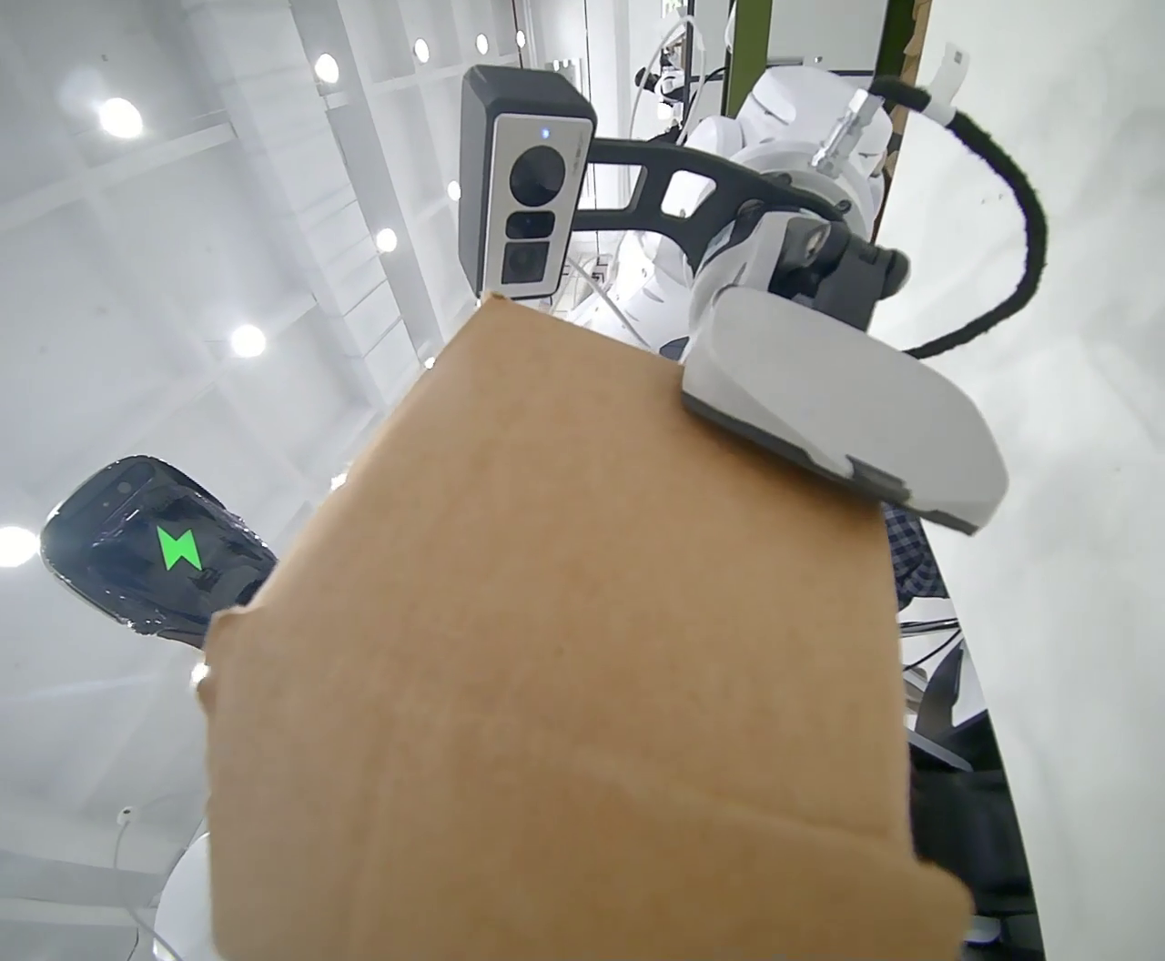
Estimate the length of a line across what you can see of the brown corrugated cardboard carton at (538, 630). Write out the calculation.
Physical span ~ 9.2 cm
Edge pixels: (213, 630), (896, 630)
Apparent span = 896 - 213 = 683 px
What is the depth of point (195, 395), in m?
3.514
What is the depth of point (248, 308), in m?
3.839
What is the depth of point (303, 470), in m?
4.320
